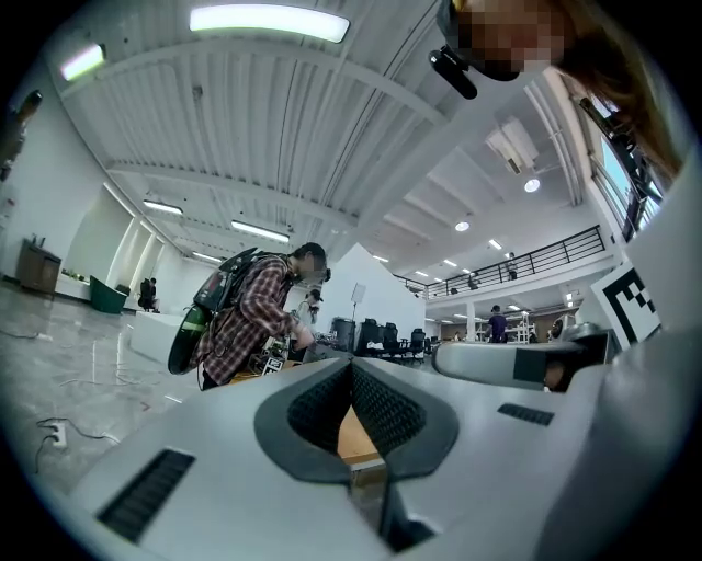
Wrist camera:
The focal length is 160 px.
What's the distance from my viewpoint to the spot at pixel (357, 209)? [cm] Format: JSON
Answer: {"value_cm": 276.1}
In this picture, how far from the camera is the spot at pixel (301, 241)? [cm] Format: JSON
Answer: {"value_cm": 401.5}
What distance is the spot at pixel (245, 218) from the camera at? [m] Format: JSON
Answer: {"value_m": 3.210}
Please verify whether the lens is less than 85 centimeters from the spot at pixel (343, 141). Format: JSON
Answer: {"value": false}
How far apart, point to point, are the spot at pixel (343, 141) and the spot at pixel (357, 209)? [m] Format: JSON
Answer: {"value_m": 1.224}
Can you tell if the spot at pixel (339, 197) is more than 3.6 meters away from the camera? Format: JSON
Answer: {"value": false}
